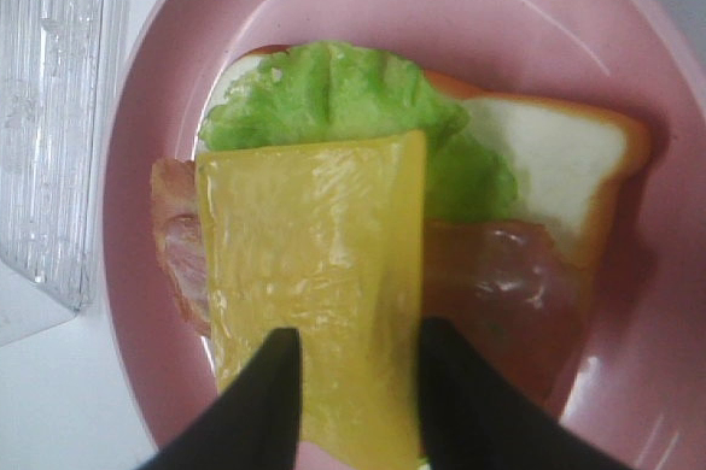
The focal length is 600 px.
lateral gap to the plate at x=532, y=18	Right: 4.3cm
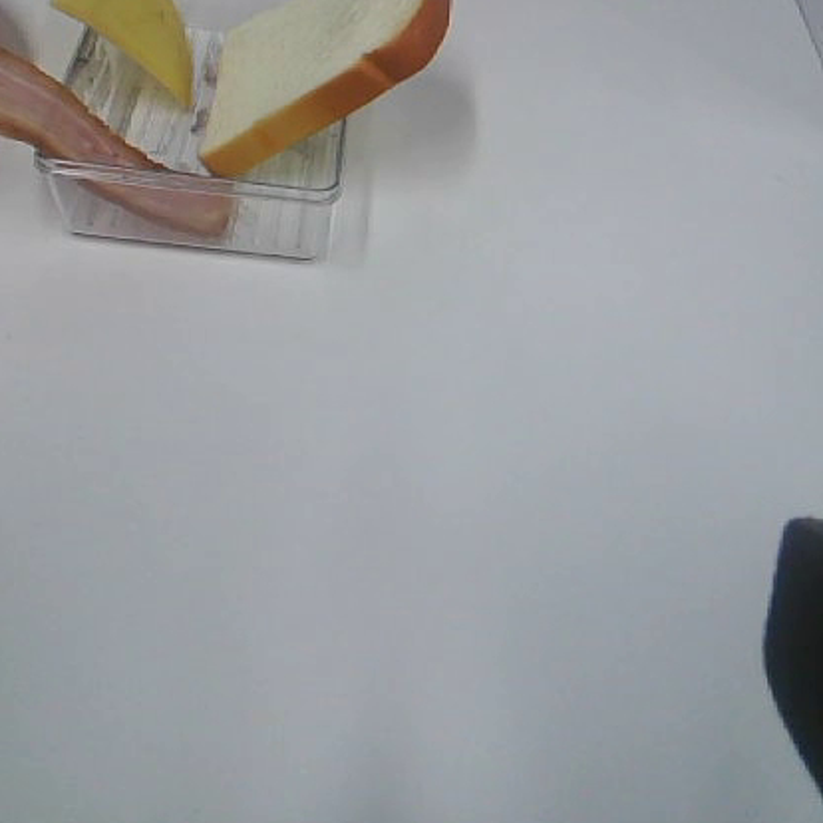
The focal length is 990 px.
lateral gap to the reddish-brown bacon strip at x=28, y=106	Left: 13.9cm
